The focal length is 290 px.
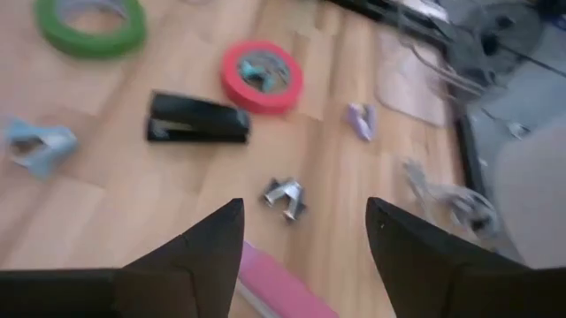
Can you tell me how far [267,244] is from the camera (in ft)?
1.05

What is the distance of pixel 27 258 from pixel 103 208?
0.223 feet

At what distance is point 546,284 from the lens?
0.04 meters

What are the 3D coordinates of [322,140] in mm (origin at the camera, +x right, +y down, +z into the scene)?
(59, -28, 411)

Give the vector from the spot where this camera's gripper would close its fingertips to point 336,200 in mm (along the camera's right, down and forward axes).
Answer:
(62, 34, 263)

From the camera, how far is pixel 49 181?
28.2 cm

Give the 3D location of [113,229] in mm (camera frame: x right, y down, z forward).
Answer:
(-164, 68, 280)

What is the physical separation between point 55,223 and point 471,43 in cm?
79.5

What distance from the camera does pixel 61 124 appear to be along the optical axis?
1.020 ft

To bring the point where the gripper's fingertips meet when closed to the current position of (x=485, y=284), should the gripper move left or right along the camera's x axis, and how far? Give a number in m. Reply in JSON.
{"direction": "right", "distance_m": 0.027}

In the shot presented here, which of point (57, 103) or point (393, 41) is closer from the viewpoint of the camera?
point (57, 103)

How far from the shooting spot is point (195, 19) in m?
0.45

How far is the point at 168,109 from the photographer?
29.9 cm

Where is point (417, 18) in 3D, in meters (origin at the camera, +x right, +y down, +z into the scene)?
(0.306, -0.317, 0.635)

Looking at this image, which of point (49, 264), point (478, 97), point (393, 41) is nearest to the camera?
point (49, 264)

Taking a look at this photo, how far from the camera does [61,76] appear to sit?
1.102ft

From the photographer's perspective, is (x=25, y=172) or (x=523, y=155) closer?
(x=523, y=155)

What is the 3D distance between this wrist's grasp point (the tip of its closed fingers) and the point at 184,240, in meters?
0.05

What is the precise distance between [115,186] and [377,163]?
339 mm

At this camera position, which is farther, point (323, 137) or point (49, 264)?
point (323, 137)

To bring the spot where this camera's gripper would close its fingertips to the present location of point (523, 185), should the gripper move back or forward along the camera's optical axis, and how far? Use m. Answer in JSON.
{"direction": "forward", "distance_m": 0.092}

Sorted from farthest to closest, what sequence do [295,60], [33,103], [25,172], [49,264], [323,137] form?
[295,60] > [323,137] > [33,103] > [25,172] > [49,264]

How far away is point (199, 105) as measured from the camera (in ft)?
1.04

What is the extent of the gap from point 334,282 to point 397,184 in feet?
0.58

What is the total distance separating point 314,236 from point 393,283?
0.853 feet

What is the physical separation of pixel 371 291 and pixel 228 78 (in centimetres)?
31.8

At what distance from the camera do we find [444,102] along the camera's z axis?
0.54 m
